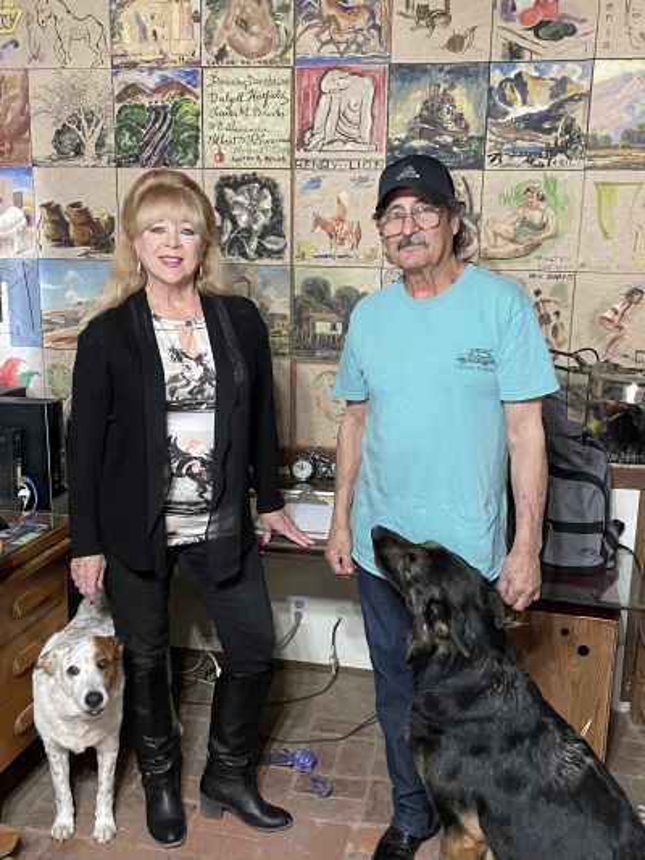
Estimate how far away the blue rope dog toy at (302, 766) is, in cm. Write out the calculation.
Endpoints: (265, 755), (331, 793)
Actual size ≈ 24.3 cm
Size in pixels = √((331 − 265)² + (793 − 755)²) = 76 px
Focal length ≈ 810 px
Depth = focal length × actual size / size in pixels = 810 × 24.3 / 76 = 259.0 cm
